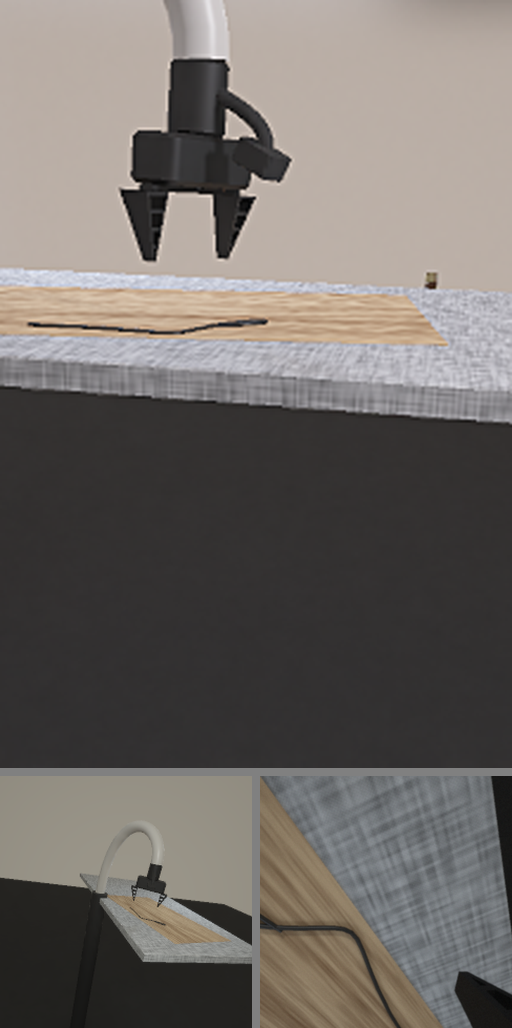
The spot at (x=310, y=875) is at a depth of 15 cm.
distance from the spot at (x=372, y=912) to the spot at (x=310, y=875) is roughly 5 cm
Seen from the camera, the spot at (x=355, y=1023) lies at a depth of 21 cm.
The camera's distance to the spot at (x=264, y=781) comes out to 13 cm.
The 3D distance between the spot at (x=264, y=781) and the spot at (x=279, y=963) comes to 13 cm.
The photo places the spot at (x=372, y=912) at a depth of 17 cm.
